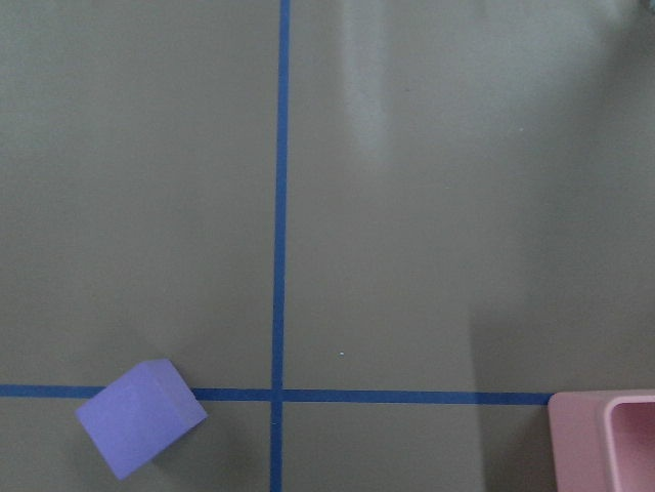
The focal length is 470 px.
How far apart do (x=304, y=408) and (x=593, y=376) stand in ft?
0.802

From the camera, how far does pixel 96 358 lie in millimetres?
407

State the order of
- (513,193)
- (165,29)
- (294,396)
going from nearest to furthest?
(294,396) → (513,193) → (165,29)

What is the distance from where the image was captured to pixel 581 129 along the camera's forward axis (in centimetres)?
43.7

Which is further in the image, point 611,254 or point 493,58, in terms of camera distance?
point 493,58

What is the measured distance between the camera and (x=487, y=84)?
17.53 inches

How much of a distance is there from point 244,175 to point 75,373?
0.224m

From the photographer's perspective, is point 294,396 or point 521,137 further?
point 521,137

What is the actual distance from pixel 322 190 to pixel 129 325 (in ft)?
0.676

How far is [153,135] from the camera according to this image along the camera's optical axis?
1.444 feet

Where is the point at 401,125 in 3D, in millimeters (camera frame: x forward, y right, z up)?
(439, 69, 113)

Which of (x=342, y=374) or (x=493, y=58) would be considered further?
(x=493, y=58)

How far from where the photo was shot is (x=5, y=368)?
1.332 ft

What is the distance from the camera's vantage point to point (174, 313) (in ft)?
1.353

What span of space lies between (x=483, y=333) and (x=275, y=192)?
0.721 ft

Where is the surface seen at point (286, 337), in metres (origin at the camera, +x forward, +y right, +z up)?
(0.408, -0.036, -0.077)

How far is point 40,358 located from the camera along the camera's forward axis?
407 millimetres

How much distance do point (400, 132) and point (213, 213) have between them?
0.611 feet

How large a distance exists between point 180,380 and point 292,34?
332 millimetres

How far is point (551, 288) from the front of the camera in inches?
16.25

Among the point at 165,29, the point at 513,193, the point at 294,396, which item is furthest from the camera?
the point at 165,29

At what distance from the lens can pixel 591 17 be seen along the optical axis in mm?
456

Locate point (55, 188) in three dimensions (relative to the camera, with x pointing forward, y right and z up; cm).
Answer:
(43.3, -24.8, 5.5)
